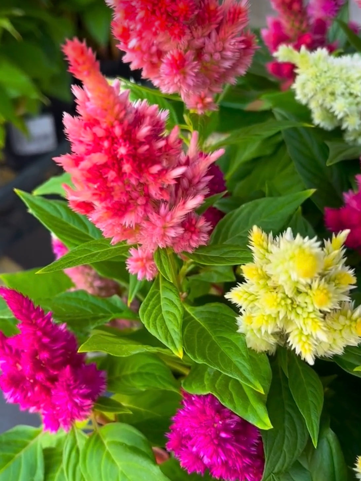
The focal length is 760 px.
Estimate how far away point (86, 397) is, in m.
0.36
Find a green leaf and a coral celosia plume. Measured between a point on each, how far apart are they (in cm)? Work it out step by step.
Green leaf: pixel (257, 217), depth: about 38.4 cm
Coral celosia plume: pixel (132, 168), depth: about 29.8 cm
Gap across the image: about 6.0 cm
Depth gap = 38.4 - 29.8 = 8.6 cm
Total distance = sqrt(gap across the image^2 + depth gap^2) = sqrt(6.0^2 + 8.6^2) = 10.5 cm
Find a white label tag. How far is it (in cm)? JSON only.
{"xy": [35, 136], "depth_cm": 91.1}
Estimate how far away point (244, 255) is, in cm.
33.0
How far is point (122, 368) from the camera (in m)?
0.40
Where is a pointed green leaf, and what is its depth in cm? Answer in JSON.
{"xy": [306, 393], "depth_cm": 34.1}
